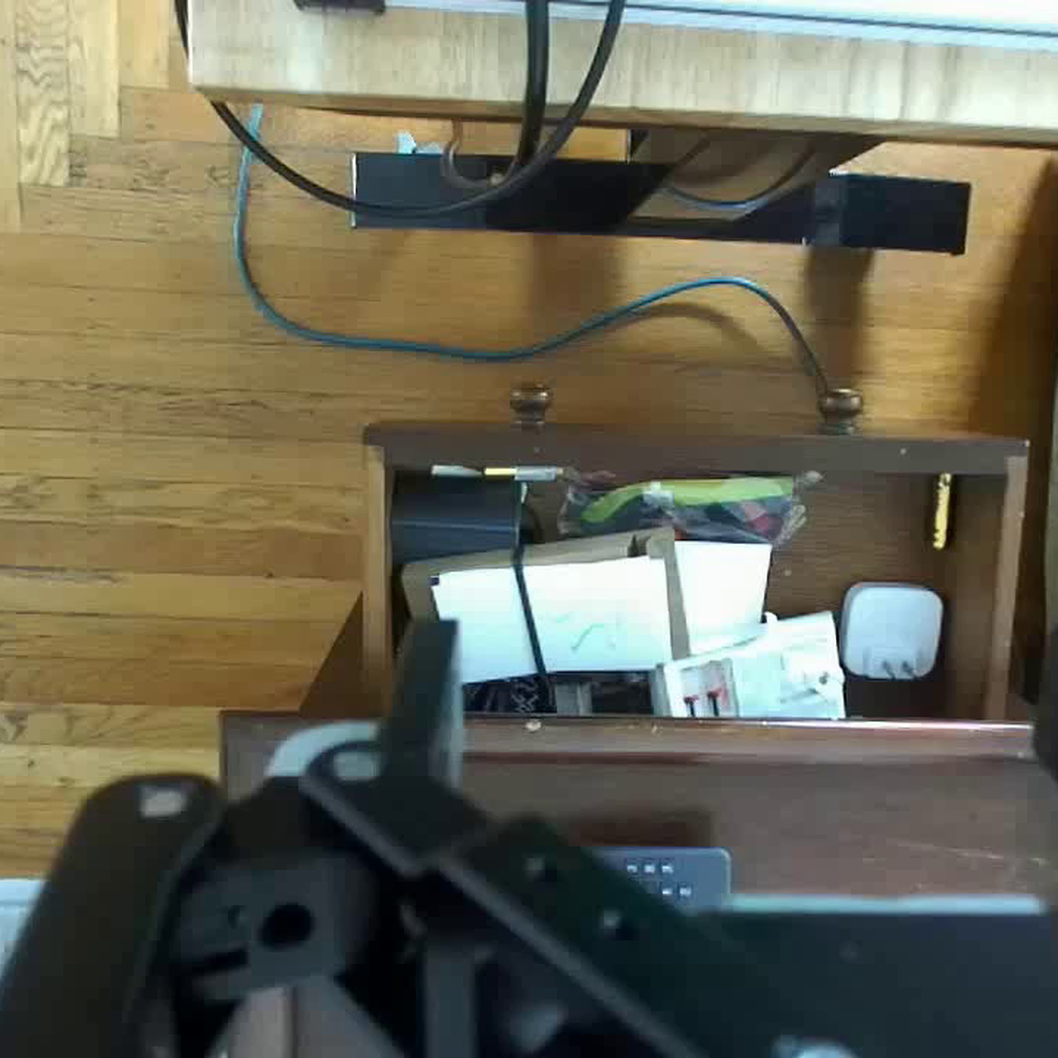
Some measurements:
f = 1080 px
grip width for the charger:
6.6cm.
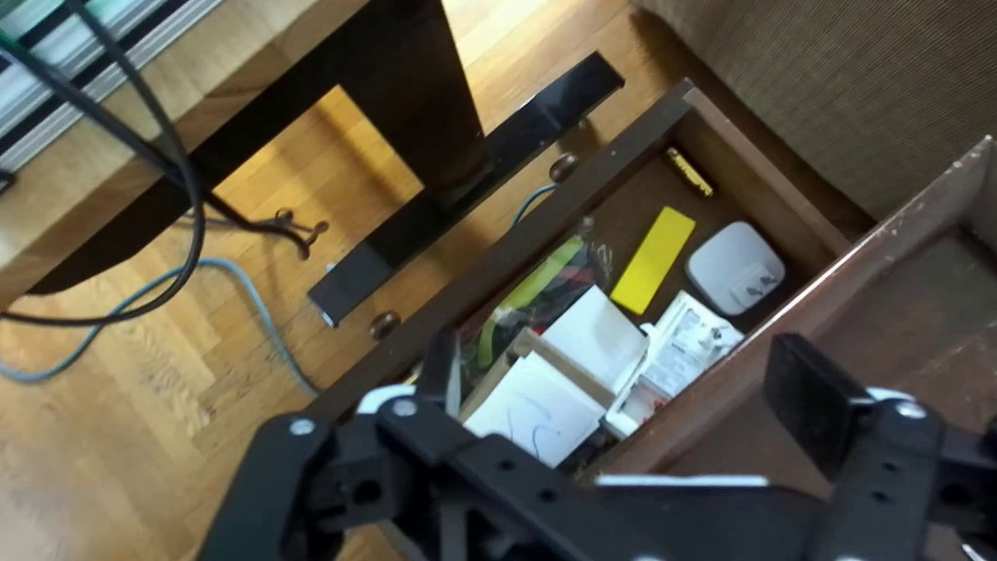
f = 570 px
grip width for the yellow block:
3.0cm.
